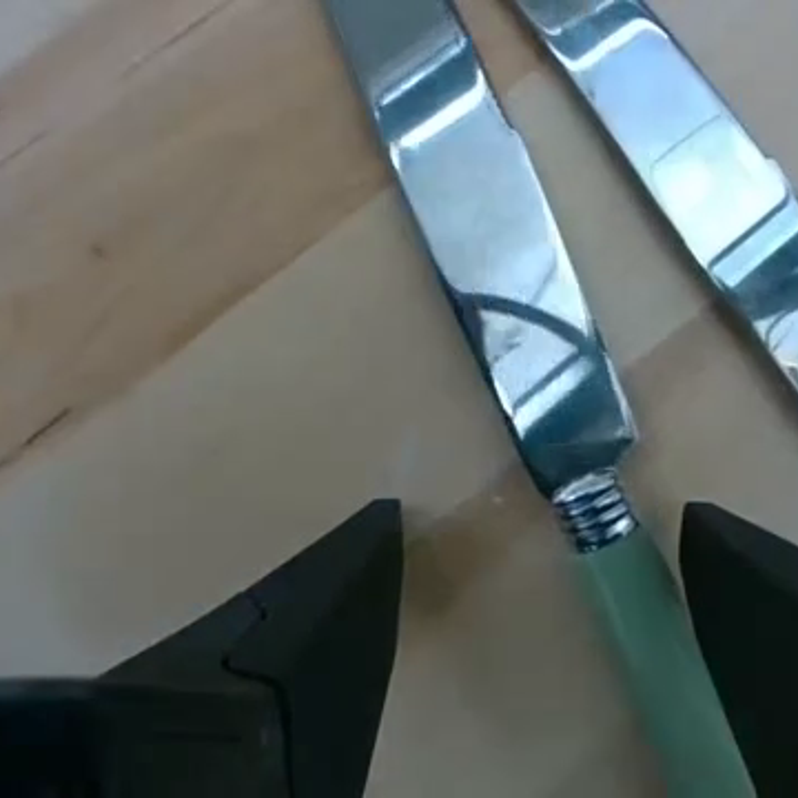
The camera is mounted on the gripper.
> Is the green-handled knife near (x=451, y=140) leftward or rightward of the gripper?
Left.
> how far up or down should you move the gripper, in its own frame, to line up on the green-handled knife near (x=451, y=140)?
5.6 cm up.
